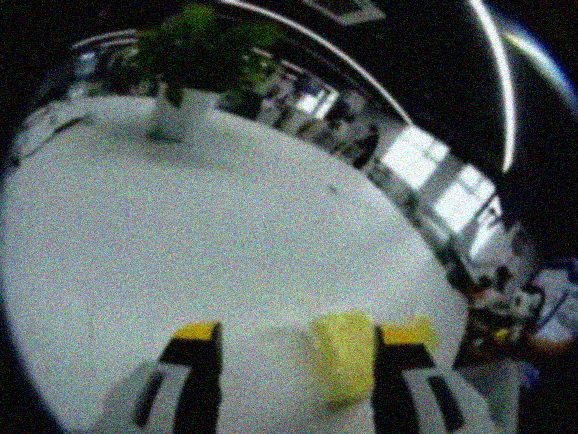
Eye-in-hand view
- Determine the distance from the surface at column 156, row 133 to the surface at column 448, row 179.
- Roughly 4.86m.
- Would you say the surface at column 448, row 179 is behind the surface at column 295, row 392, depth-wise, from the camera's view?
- Yes.
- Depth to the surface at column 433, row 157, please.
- Roughly 3.50m.
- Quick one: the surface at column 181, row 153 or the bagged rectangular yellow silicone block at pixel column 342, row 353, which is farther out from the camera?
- The surface at column 181, row 153.
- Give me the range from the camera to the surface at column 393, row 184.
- Roughly 4.04m.
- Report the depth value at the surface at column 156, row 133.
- Roughly 0.33m.
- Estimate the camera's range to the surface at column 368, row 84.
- Roughly 3.81m.
